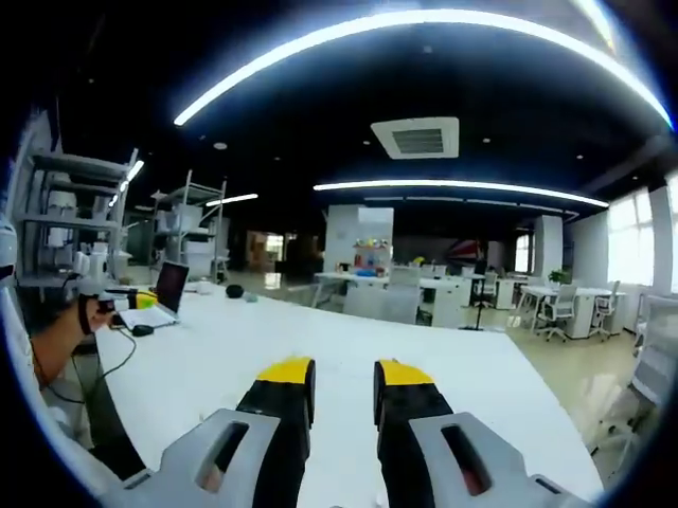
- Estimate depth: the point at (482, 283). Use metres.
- Estimated at 2.897 metres.
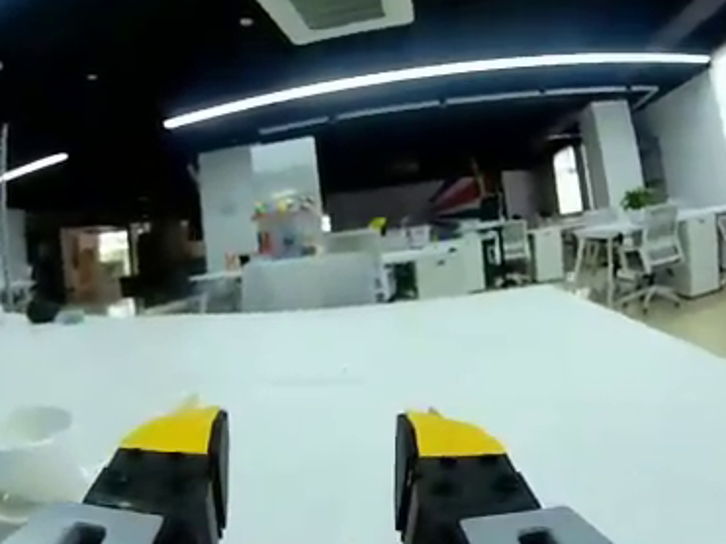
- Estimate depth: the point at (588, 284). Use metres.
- Estimated at 4.088 metres.
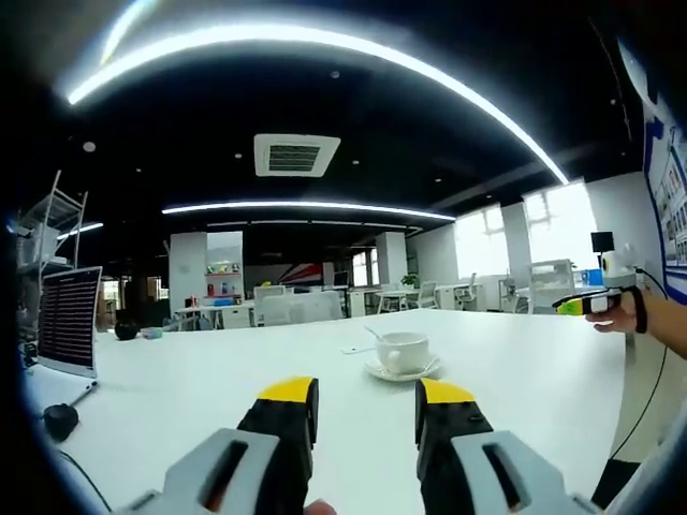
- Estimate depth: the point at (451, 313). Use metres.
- Estimated at 1.060 metres.
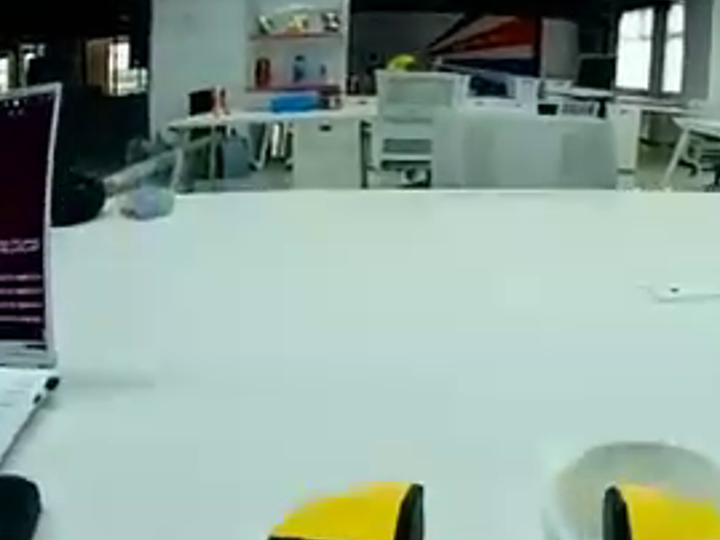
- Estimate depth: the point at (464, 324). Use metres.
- Estimated at 0.553 metres.
